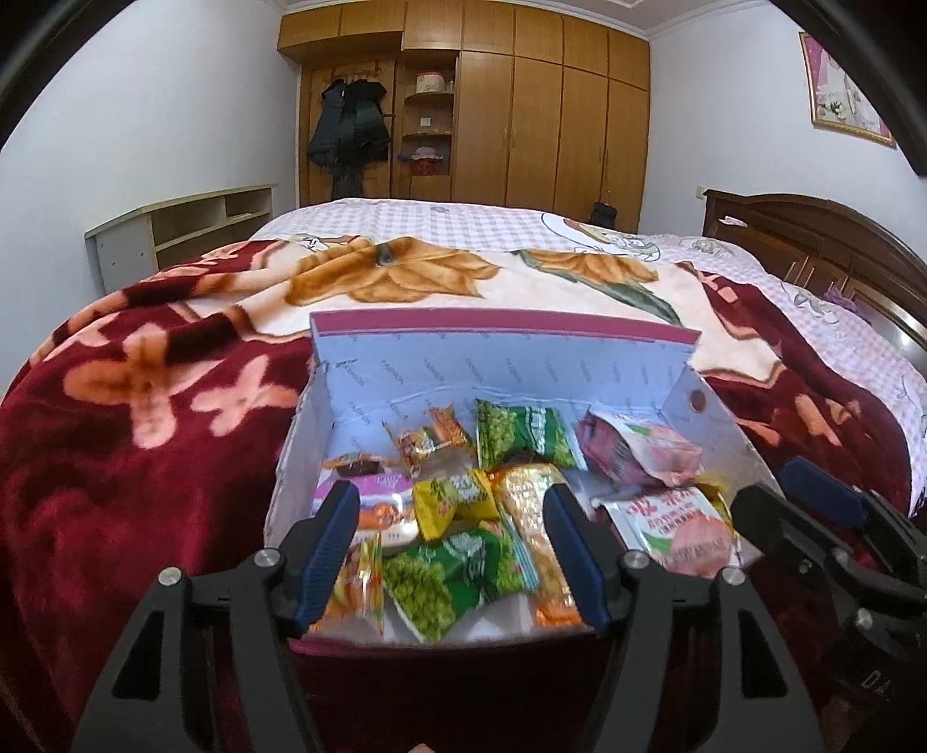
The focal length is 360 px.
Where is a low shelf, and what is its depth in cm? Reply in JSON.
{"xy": [180, 232], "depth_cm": 104.9}
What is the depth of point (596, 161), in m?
2.192
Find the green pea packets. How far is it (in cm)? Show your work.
Location: (525, 432)
Opposite edges: (477, 435), (567, 433)
Size in pixels = √((567 − 477)² + (435 − 433)²) = 90 px
Physical size ≈ 5.7 cm
Depth = focal length × physical size ÷ size in pixels = 360 × 5.7 ÷ 90 = 22.8 cm
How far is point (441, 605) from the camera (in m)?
0.129
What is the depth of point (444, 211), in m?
0.867
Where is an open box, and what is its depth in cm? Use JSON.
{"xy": [406, 371], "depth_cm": 22.8}
